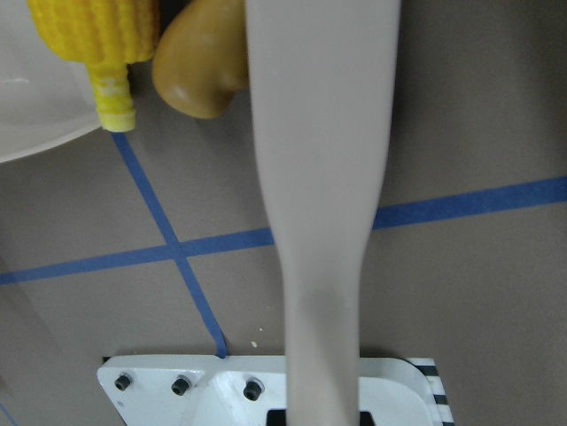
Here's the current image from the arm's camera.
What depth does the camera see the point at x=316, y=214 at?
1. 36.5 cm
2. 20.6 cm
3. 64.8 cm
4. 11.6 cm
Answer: 4. 11.6 cm
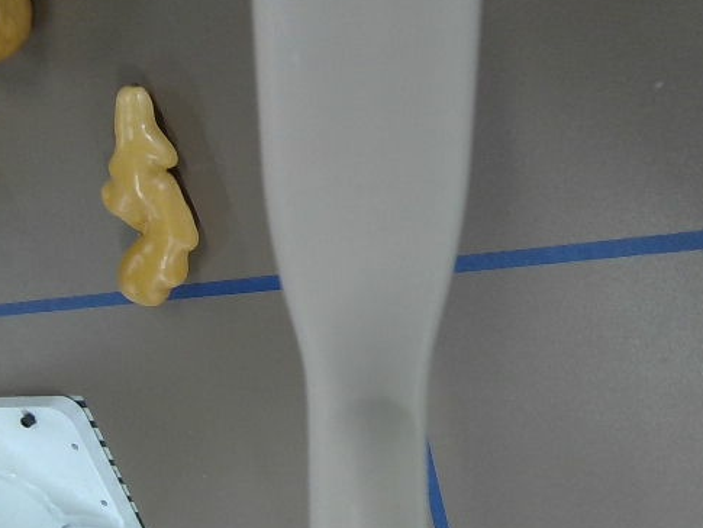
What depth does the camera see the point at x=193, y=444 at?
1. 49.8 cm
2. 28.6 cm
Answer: 1. 49.8 cm
